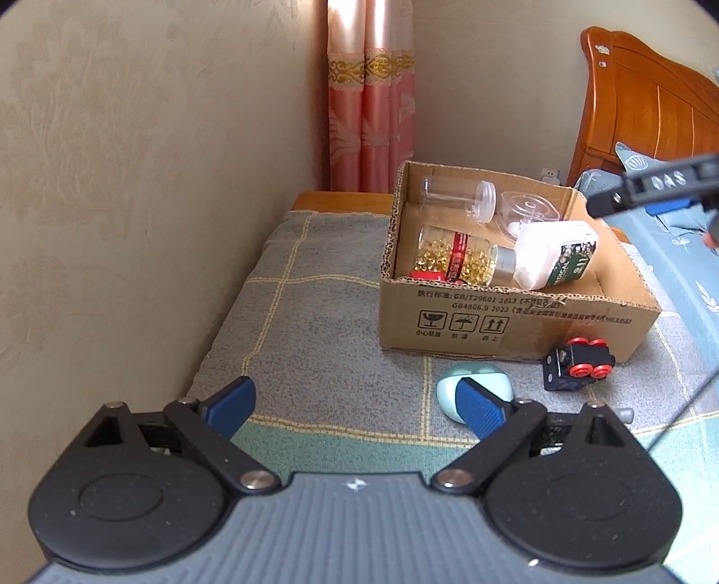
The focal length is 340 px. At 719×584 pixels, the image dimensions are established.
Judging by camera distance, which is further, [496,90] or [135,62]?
[496,90]

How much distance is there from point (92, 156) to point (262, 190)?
0.894 feet

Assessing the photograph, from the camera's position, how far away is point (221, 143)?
28.4 cm

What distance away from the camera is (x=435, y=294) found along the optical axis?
0.224m

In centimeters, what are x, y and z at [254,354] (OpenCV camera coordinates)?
(-8.6, 4.5, 27.4)

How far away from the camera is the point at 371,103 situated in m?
0.575

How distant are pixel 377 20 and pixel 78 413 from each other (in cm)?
69.1

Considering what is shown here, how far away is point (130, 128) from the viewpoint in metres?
0.159

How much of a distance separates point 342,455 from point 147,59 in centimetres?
31.0

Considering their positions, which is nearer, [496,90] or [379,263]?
[379,263]

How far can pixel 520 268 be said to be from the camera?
0.987 feet

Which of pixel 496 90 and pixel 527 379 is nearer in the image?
pixel 527 379

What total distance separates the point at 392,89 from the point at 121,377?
713 millimetres

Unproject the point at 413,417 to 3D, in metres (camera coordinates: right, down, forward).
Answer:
(0.043, 0.085, 0.236)

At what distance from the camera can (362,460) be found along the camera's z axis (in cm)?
21.2

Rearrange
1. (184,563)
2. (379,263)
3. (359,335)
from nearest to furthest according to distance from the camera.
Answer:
(184,563) < (359,335) < (379,263)

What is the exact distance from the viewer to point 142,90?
0.158 metres

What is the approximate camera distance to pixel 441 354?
0.268 metres

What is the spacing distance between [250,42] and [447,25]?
3.420 feet

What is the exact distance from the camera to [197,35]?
19.2 cm

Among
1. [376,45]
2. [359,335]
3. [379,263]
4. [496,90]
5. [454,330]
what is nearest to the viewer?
[454,330]

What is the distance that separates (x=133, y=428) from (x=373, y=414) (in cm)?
18.7

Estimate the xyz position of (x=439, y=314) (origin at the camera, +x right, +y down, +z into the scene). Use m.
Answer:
(0.060, 0.009, 0.237)
